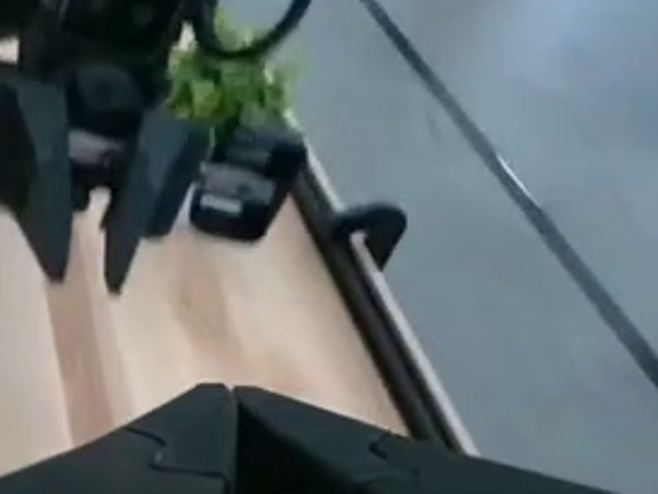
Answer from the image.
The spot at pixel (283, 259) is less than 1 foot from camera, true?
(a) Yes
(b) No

(b) No

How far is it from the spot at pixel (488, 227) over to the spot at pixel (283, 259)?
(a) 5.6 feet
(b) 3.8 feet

(a) 5.6 feet

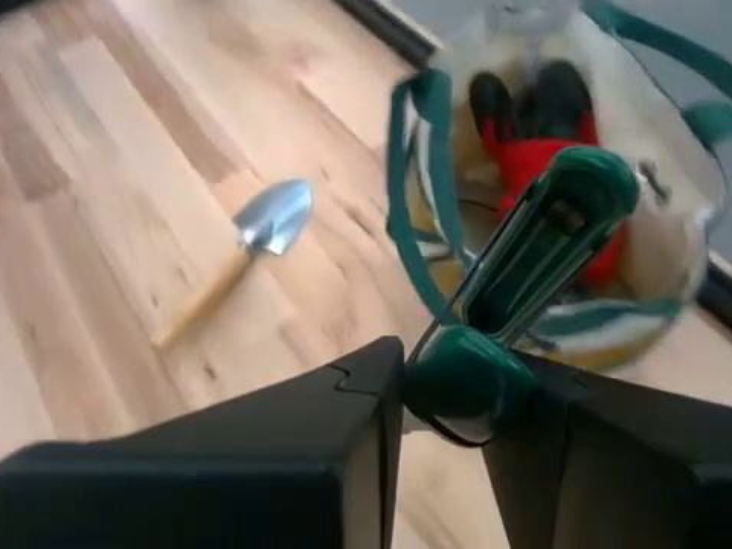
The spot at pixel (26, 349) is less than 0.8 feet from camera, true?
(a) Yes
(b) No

(b) No

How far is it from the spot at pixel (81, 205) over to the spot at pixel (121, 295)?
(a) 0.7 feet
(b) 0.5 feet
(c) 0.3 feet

(c) 0.3 feet

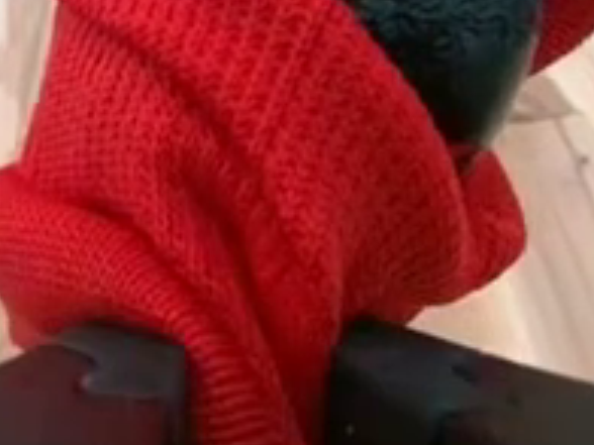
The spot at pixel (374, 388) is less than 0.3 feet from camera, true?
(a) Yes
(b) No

(a) Yes

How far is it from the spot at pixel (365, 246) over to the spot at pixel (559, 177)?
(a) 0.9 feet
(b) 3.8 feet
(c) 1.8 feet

(a) 0.9 feet

